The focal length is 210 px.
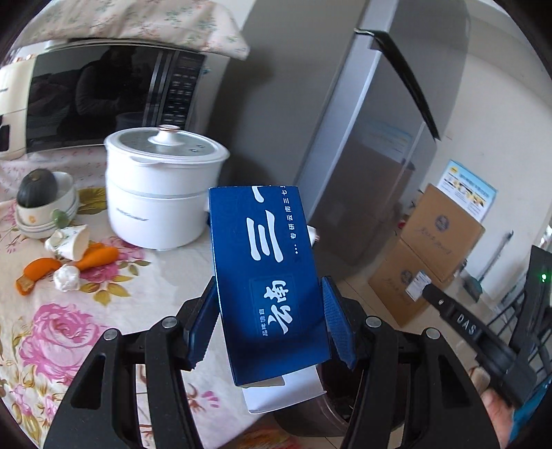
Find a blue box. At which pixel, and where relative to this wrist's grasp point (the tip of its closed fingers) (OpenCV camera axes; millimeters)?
(267, 277), offset (-2, -8, -16)

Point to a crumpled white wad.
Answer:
(67, 278)

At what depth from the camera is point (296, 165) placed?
433mm

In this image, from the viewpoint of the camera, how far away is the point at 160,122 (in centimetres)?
40.5

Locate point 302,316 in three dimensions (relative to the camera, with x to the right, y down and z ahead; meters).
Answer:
(0.017, 0.049, 0.111)

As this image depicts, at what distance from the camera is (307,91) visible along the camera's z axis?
1.242ft

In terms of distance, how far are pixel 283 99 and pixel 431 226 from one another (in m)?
0.79

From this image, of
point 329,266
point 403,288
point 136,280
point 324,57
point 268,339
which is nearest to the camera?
point 268,339

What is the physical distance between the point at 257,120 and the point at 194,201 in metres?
0.32

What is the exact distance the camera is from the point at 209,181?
1.116ft

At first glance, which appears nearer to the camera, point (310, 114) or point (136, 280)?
point (136, 280)

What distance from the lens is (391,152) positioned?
475 millimetres

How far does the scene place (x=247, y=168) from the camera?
22.39 inches

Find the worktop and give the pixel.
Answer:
(68,332)

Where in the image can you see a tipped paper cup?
(71, 241)

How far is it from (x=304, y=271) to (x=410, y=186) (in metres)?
0.90

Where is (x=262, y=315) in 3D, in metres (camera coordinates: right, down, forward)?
(-0.005, 0.046, 0.106)

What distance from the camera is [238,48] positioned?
1.118 feet

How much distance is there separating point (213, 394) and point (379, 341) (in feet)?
0.74

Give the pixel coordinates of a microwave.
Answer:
[103,100]

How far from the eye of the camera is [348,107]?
320mm

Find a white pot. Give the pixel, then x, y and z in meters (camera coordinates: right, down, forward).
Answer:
(161, 186), at (-0.160, -0.061, 0.276)

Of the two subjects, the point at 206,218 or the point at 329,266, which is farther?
the point at 329,266
